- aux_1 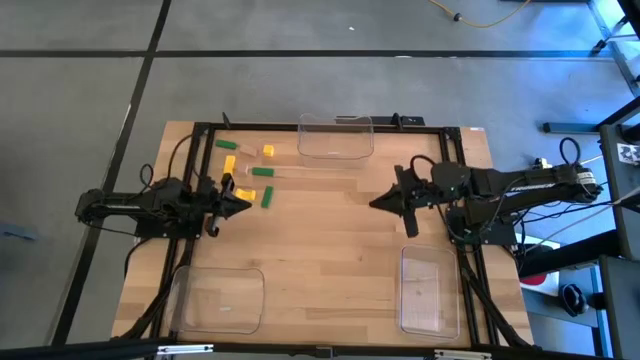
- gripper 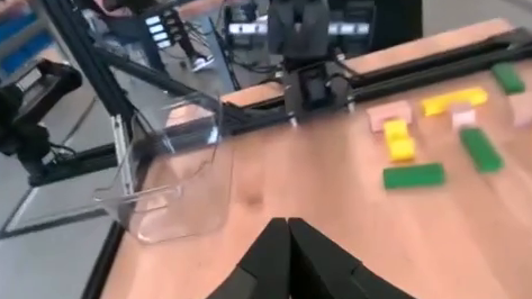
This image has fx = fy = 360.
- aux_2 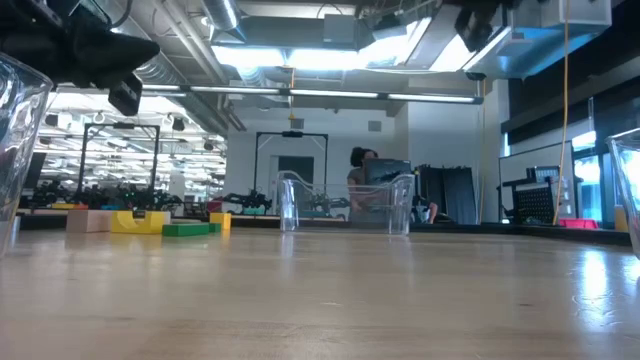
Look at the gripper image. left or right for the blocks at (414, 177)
right
